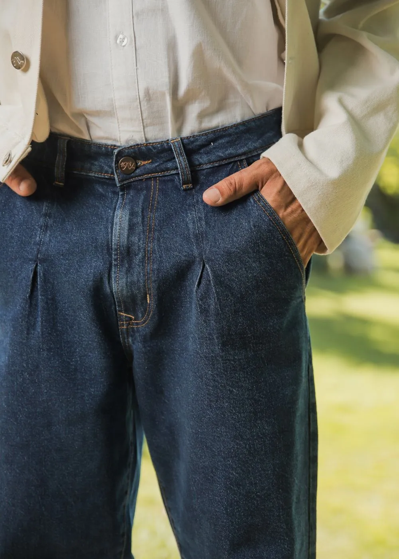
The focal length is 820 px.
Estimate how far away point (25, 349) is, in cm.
86.3
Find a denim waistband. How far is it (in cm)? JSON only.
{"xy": [158, 152], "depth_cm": 82.9}
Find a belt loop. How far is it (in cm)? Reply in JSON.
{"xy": [181, 163], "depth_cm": 82.3}
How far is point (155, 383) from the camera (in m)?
0.880
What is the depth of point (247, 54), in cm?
83.5
